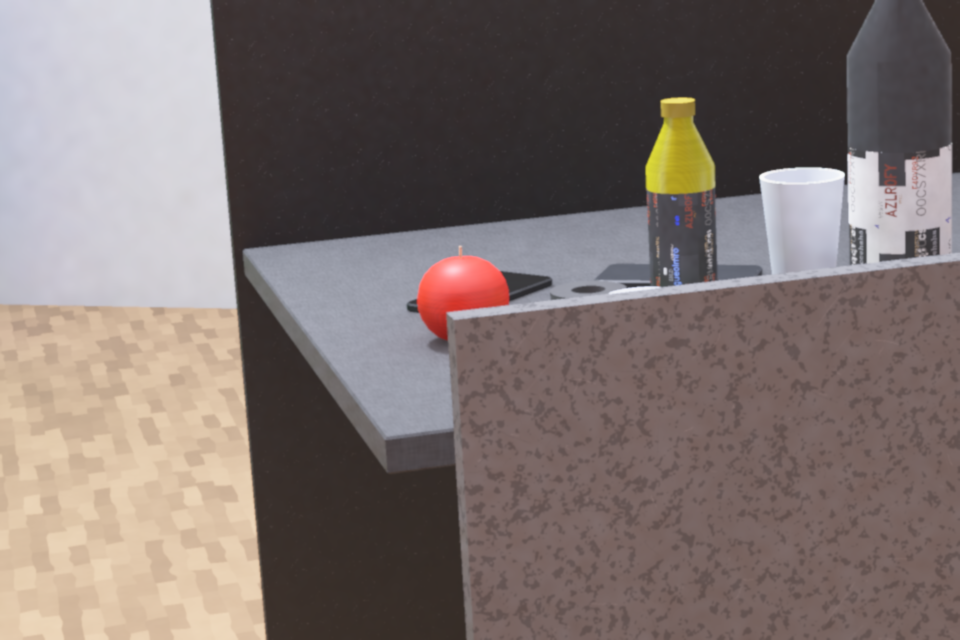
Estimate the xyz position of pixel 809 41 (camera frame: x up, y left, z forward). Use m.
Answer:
(0.322, -0.381, 2.402)

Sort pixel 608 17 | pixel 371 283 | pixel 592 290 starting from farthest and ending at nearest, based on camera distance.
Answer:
pixel 608 17 > pixel 371 283 > pixel 592 290

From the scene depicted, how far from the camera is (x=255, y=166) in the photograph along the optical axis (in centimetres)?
227.1

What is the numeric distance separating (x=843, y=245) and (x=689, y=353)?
882mm

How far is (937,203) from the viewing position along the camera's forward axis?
1.775m

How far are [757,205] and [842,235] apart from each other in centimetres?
19.8

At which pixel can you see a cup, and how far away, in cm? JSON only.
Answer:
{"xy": [802, 218], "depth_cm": 187.5}

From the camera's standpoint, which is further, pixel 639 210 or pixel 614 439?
pixel 639 210

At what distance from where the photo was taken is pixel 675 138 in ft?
6.045

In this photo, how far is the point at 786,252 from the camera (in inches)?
74.50

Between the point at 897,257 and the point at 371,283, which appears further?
the point at 371,283

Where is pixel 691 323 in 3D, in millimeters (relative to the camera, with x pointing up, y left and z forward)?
(-2, -131, 1288)

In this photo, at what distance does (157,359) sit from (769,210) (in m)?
3.022

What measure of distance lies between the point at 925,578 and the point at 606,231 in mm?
952

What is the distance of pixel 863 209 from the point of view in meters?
1.788

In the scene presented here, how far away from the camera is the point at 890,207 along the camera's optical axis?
1.771 metres

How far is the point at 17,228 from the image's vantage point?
5313 mm

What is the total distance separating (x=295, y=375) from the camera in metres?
2.336
